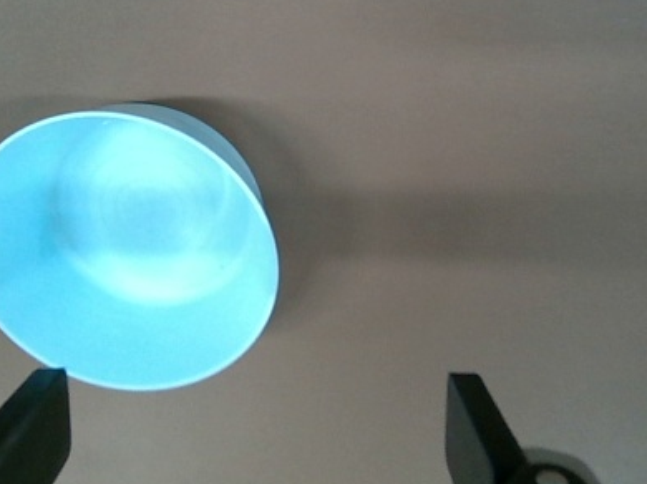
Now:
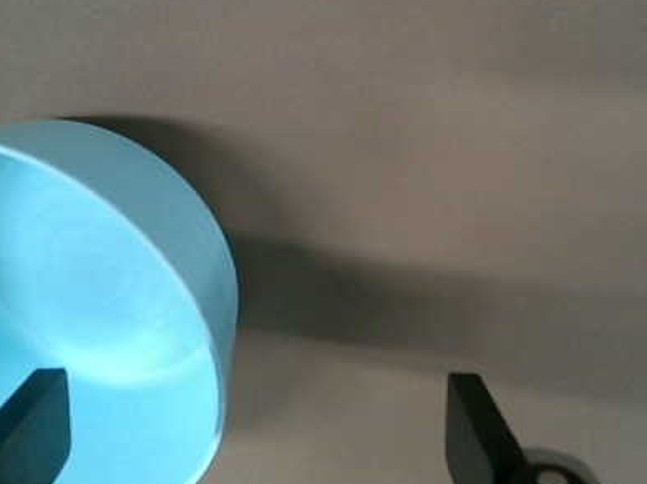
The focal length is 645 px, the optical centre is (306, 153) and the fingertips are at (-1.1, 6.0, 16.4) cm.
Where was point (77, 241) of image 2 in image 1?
[139, 192]
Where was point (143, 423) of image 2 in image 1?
[193, 323]
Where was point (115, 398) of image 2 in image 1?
[163, 313]
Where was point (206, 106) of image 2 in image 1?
[238, 86]
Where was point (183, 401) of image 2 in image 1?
[221, 306]
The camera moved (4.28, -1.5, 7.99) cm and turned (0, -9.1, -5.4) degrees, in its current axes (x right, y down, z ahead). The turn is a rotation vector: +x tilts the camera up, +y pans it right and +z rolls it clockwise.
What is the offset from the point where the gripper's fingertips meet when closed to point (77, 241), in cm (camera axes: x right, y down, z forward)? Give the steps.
Same point in image 1: (139, 192)
Lens distortion: small
Without the rotation = (139, 192) rotated by (0, 9.1, 5.4) degrees = (242, 180)
Parallax in x = 242 − 77 = 165 px
Pixels from centre = 242 − 306 = -64 px
Depth = (focal length × move right − pixels from centre × move ahead) ÷ parallax = (645 × 4.28 − (-64) × 7.99) ÷ 165 = (2760.6 − (-511.36)) ÷ 165 = 3271.96 ÷ 165 = 19.8 cm
Right of the camera = (x − centre x) × depth ÷ focal length = (77 − 306) × 19.8 ÷ 645 = -7.0 cm
Down from the camera = (y − centre y) × depth ÷ focal length = (241 − 153) × 19.8 ÷ 645 = 2.7 cm
From the fingertips = (right, down, depth) − fingertips = (-7.0, 2.7, 19.8) − (-1.1, 6.0, 16.4) = (-5.9, -3.3, 3.4) cm
Between the fingers? no
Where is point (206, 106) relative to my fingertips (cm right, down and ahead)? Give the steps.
Same point in image 1: (238, 86)
Lens distortion: small
Without the rotation = (238, 86) rotated by (0, 9.1, 5.4) degrees = (347, 85)
Parallax in x = 347 − 206 = 141 px
Pixels from centre = 347 − 306 = 41 px
Depth = (focal length × move right − pixels from centre × move ahead) ÷ parallax = (645 × 4.28 − 41 × 7.99) ÷ 141 = (2760.6 − 327.59) ÷ 141 = 2433.01 ÷ 141 = 17.3 cm
Right of the camera = (x − centre x) × depth ÷ focal length = (206 − 306) × 17.3 ÷ 645 = -2.7 cm
Down from the camera = (y − centre y) × depth ÷ focal length = (106 − 153) × 17.3 ÷ 645 = -1.3 cm
From the fingertips = (right, down, depth) − fingertips = (-2.7, -1.3, 17.3) − (-1.1, 6.0, 16.4) = (-1.6, -7.3, 0.9) cm
Between the fingers? no
